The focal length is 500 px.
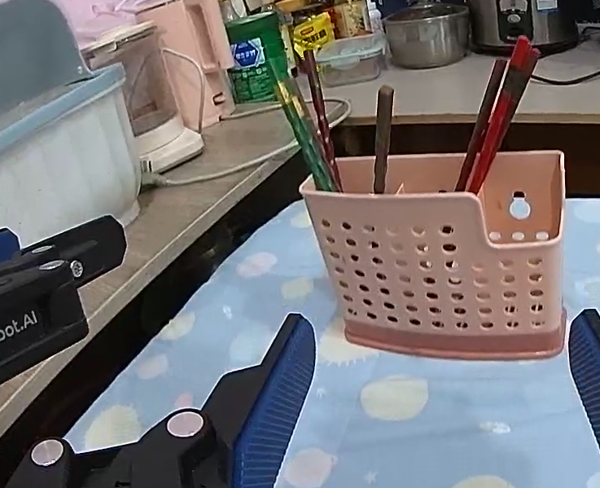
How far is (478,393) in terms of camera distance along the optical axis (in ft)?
1.109

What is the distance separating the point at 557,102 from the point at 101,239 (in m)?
0.710

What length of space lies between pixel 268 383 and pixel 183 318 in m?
0.457

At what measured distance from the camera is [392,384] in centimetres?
37.4

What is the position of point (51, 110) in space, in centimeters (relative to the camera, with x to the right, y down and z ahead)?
(-26.9, -12.7, 47.3)

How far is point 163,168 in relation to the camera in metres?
0.738

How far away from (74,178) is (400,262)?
37.7cm

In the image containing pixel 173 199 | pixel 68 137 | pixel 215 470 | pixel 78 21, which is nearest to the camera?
pixel 215 470

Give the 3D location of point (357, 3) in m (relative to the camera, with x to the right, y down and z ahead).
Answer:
(0.120, -0.591, 1.149)

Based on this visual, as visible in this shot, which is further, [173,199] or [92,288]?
[173,199]

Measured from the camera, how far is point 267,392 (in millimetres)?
96

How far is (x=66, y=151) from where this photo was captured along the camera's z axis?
50.6cm

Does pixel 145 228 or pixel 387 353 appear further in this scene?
pixel 145 228

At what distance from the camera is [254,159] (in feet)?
2.189

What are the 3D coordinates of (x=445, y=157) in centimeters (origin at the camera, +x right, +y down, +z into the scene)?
(10.7, -6.4, 35.9)

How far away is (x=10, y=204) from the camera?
0.463 meters

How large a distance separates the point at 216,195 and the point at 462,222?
37.7cm

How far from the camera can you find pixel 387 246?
35.1 centimetres

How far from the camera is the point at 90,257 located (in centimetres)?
16.2

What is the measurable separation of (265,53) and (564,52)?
0.608 metres

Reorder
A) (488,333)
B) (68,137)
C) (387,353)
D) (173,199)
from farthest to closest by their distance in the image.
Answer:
(173,199) → (68,137) → (387,353) → (488,333)

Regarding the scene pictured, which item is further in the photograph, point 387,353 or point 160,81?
point 160,81

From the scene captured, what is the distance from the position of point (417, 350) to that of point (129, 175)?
1.305 feet
